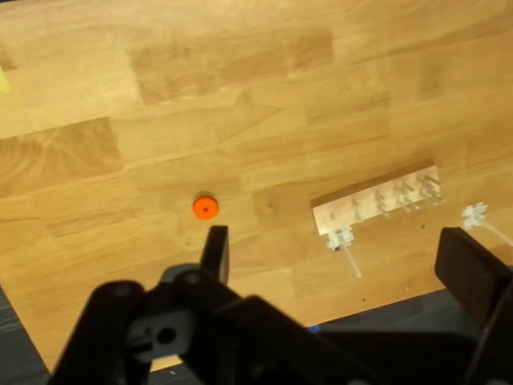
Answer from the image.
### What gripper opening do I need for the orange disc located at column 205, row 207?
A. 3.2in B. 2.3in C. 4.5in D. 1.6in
D.

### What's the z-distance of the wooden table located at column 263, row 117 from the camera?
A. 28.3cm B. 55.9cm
B.

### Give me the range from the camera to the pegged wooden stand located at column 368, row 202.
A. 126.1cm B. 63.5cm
B.

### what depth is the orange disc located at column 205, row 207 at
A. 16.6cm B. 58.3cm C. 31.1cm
B.

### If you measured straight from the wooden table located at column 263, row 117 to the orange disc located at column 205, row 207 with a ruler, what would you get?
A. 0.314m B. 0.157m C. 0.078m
B.

